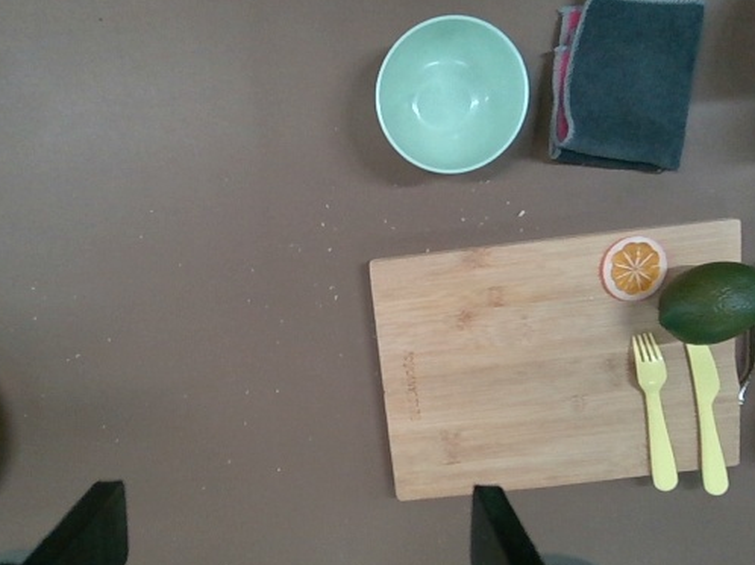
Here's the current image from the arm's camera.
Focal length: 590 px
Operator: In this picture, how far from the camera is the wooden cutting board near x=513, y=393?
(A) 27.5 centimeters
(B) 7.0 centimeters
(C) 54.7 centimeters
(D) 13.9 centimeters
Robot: (C) 54.7 centimeters
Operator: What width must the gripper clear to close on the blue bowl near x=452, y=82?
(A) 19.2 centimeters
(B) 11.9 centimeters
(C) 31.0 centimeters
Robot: (B) 11.9 centimeters
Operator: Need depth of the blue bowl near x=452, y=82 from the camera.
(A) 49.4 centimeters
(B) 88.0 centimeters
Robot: (A) 49.4 centimeters
